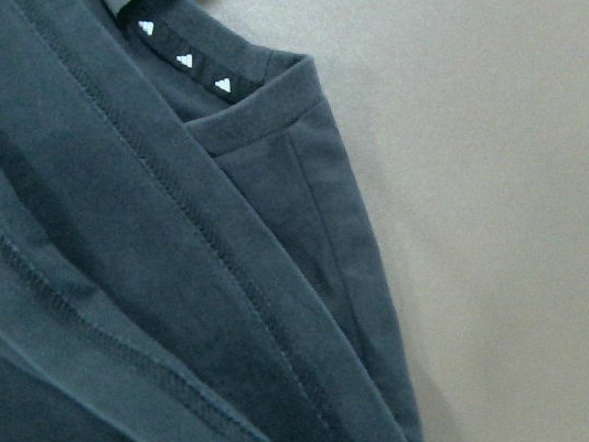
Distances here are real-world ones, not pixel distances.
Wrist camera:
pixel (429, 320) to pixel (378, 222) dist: 0.039 m
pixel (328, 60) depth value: 0.198 m
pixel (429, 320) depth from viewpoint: 0.185 m
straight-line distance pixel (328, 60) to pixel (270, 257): 0.081 m
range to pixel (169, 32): 0.200 m
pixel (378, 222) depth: 0.190 m
